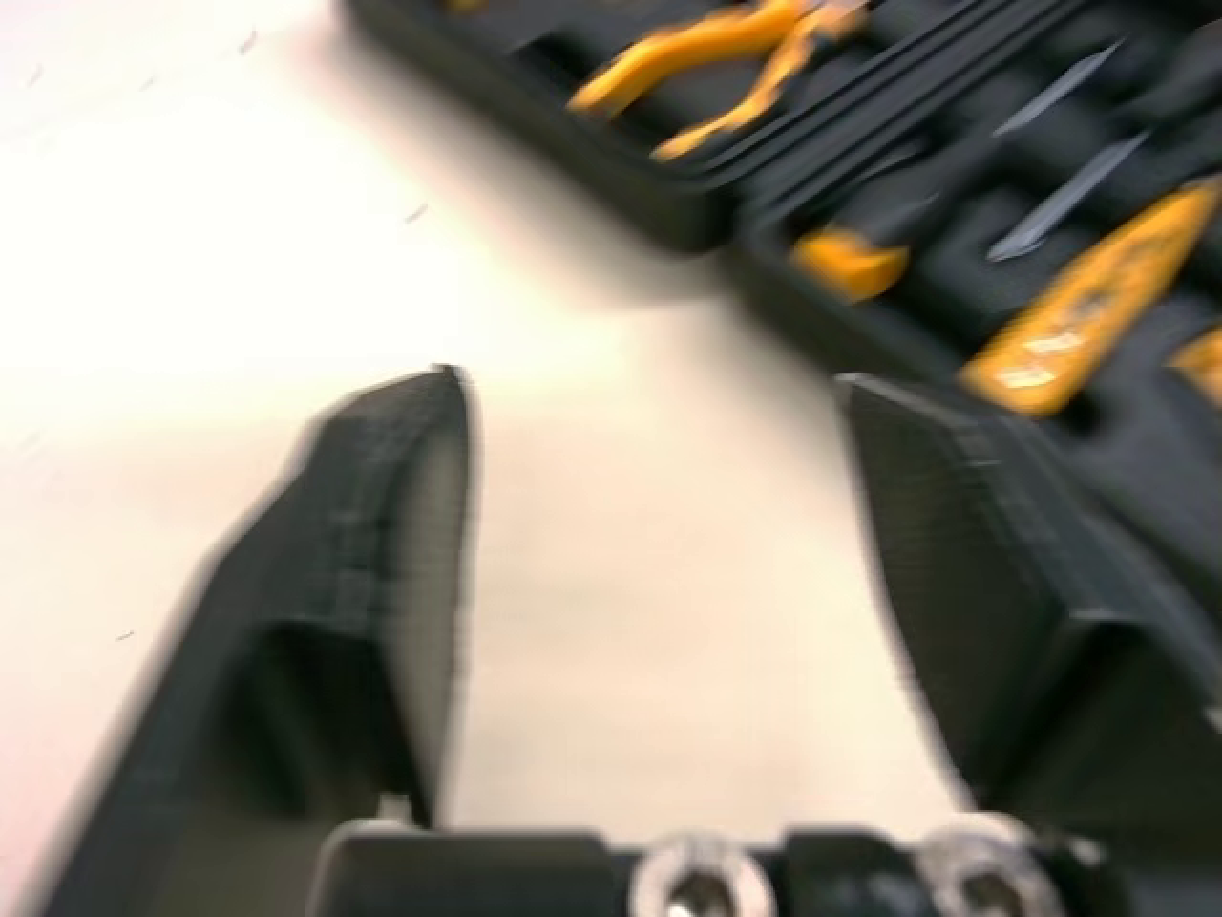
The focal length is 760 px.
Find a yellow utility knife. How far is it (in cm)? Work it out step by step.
Pixel: (1041, 358)
Edges: (1073, 261), (1133, 321)
Size in pixels = sqrt((1133 - 1073)^2 + (321 - 261)^2) = 85 px
Physical size: about 2.2 cm
Depth = focal length * physical size / size in pixels = 760 * 2.2 / 85 = 19.7 cm
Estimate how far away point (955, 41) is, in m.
0.268
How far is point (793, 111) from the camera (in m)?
0.238
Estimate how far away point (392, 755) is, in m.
0.064
